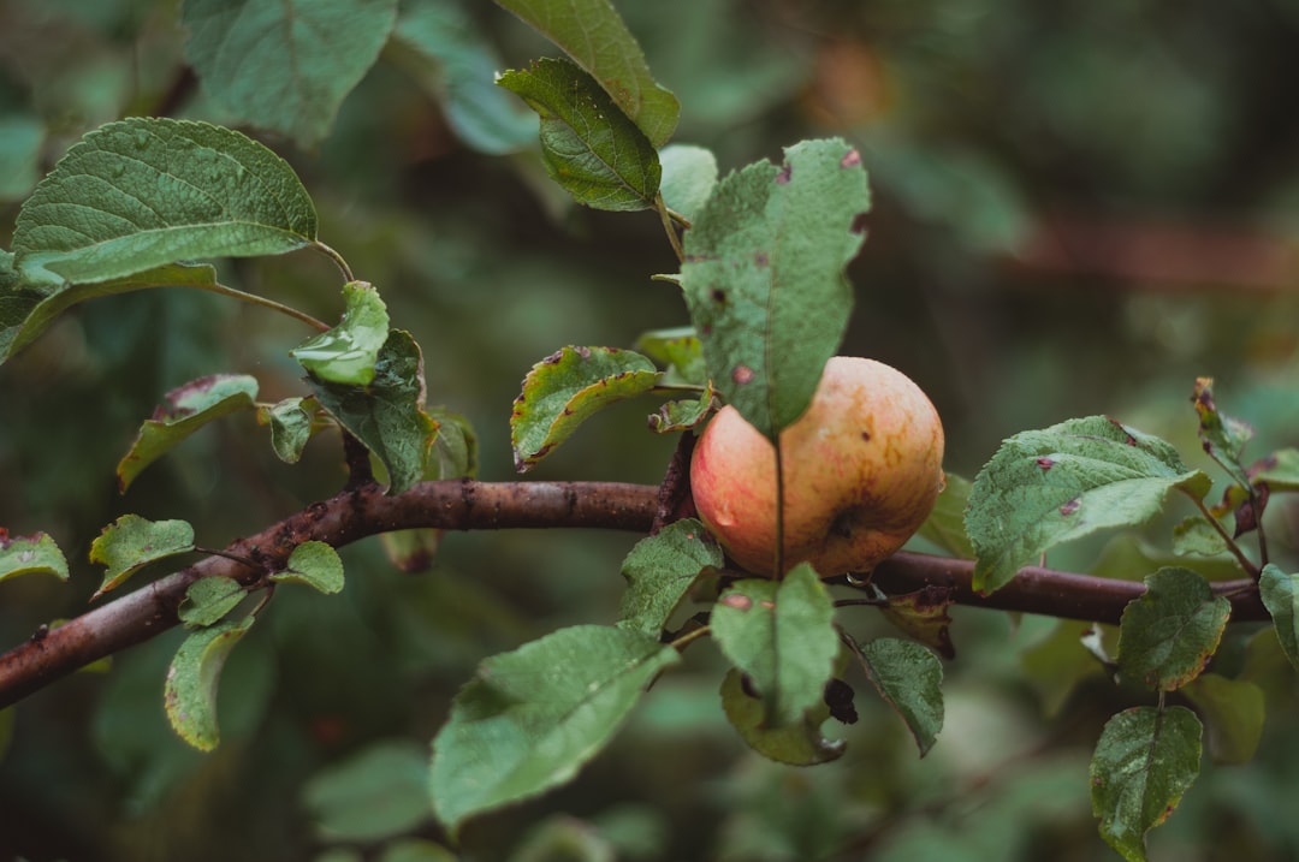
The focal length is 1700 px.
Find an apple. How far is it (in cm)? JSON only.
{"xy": [825, 473], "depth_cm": 39.0}
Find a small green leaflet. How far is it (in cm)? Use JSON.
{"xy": [159, 201], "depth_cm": 41.0}
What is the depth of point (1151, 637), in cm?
41.8
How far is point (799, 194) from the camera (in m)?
0.377
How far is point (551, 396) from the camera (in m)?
0.421
